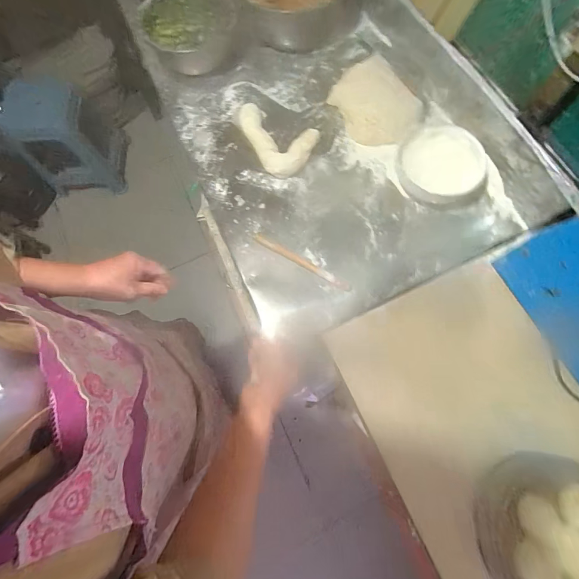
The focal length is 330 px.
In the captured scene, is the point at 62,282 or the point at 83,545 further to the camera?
the point at 62,282

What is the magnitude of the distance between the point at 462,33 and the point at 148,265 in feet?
3.045

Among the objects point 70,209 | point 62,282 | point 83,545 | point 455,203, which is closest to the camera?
point 83,545

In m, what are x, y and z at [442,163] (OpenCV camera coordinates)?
(0.331, -0.276, 0.684)

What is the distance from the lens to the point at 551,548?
1.636ft

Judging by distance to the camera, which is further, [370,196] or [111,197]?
[111,197]

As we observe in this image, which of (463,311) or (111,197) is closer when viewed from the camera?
(463,311)

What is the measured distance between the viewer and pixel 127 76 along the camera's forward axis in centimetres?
167.3

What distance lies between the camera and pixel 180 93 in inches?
32.39

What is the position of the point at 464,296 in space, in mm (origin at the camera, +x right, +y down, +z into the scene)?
(358, 9, 666)

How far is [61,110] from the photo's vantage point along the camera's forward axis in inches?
57.36

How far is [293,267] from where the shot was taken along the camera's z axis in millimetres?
688

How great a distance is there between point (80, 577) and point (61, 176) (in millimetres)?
1824

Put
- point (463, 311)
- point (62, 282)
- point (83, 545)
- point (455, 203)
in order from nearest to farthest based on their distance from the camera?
point (83, 545) → point (62, 282) → point (463, 311) → point (455, 203)

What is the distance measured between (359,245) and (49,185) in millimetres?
1601

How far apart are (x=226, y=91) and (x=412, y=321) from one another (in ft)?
2.331

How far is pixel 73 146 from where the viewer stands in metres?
1.519

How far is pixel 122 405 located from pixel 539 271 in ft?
2.266

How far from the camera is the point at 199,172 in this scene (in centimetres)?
75.4

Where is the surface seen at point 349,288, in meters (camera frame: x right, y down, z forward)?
(0.124, -0.009, 0.677)

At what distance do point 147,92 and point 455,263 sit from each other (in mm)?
1849

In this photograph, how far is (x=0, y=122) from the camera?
1.406m

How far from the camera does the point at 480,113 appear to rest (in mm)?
709
